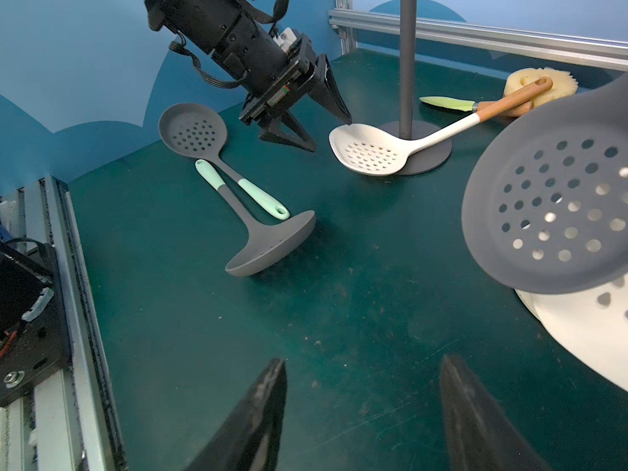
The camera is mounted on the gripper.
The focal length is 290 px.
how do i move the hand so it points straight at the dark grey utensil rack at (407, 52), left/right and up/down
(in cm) Pointing the fingers straight at the dark grey utensil rack at (407, 52) calls for a shift of 5.7 cm right and 9.4 cm up.
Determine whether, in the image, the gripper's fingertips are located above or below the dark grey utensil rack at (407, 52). The gripper's fingertips appear below the dark grey utensil rack at (407, 52) in the image.
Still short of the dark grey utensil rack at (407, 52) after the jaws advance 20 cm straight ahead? yes
